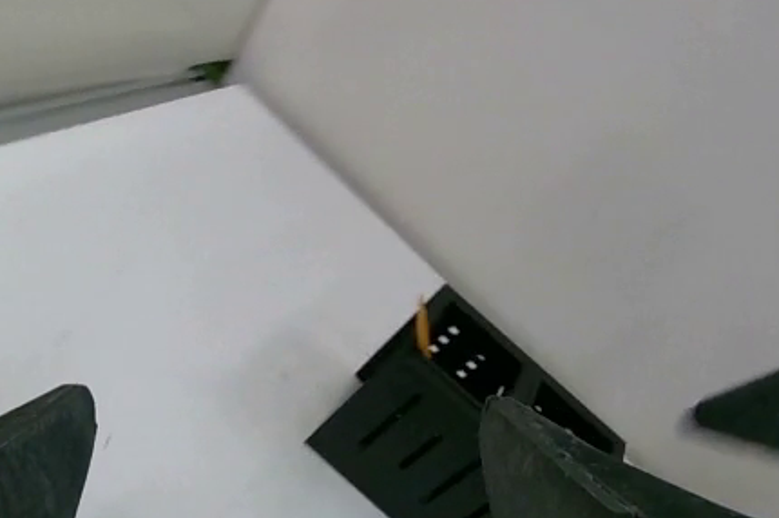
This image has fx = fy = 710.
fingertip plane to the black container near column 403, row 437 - 7.1 inches
